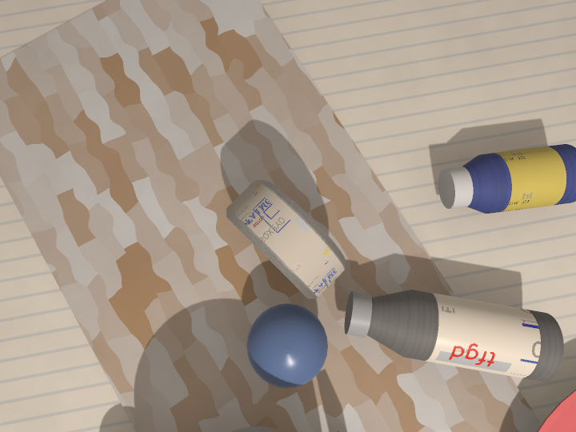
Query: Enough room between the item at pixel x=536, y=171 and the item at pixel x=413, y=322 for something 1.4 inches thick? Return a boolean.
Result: True
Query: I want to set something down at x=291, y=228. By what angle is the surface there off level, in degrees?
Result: 1
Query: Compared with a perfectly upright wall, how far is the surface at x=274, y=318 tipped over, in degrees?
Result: 40
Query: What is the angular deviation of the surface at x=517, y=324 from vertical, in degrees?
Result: 58
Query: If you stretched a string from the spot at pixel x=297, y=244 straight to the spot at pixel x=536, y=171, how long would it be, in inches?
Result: 7.1
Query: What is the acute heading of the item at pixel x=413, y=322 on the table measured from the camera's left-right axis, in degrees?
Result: 10
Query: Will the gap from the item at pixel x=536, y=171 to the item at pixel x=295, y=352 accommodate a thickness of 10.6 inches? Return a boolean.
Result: False
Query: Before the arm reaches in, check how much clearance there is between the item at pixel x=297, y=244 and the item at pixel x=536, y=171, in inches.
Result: 3.6
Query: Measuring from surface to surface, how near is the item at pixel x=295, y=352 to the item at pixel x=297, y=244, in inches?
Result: 0.3
